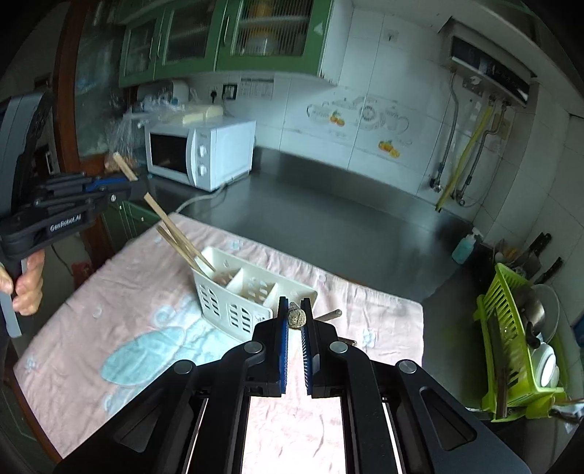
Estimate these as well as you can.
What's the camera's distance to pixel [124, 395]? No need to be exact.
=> Around 24cm
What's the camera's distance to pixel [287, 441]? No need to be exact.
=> Around 25cm
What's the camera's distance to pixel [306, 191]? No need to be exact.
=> Around 95cm
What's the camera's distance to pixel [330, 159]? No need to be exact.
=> Around 93cm
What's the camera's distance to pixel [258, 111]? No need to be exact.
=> Around 90cm
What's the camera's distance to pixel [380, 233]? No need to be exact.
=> Around 79cm
